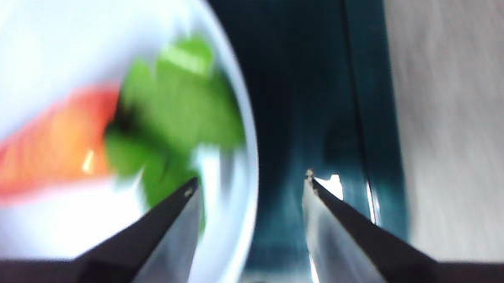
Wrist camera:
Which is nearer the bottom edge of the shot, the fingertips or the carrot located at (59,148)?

the fingertips

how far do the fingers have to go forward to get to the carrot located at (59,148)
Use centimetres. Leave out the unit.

2.9

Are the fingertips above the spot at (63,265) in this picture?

yes

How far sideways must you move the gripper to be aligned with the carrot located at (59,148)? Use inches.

3.0 to the left

